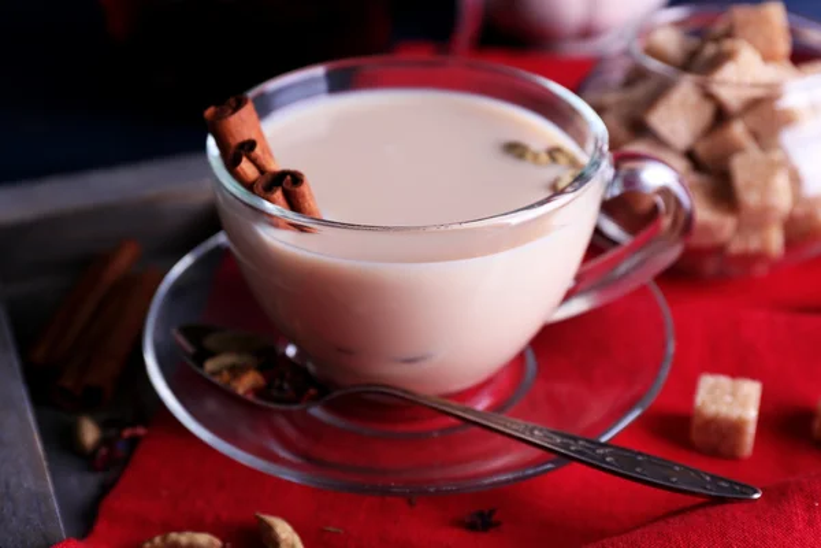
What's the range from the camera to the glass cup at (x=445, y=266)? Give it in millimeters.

around 363 millimeters

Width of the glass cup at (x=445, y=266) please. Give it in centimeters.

around 11.0 centimeters

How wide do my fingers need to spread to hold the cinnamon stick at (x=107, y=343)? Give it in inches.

around 0.5 inches

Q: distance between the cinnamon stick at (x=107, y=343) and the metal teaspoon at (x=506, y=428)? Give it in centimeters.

around 12.3 centimeters

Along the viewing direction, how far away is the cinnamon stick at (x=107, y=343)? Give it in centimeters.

around 43.6 centimeters

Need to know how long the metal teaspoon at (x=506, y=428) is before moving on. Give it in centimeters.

around 14.3 centimeters

